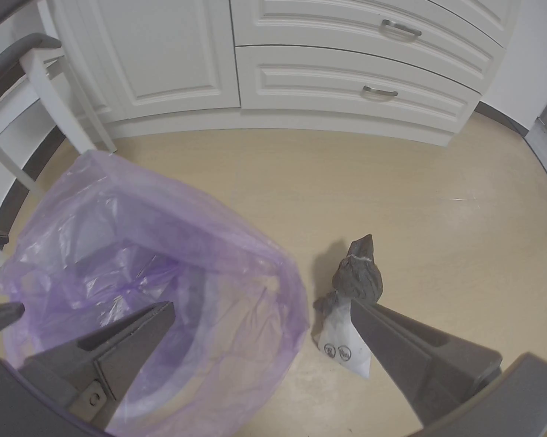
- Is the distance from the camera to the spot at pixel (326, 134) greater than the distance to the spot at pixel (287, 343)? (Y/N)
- Y
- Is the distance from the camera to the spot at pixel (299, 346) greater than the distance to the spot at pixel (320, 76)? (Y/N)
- N
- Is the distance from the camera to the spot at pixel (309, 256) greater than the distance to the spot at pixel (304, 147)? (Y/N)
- N
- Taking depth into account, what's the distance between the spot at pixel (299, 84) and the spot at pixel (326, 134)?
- 19.2 centimeters
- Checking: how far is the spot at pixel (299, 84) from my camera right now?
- 44.1 centimeters
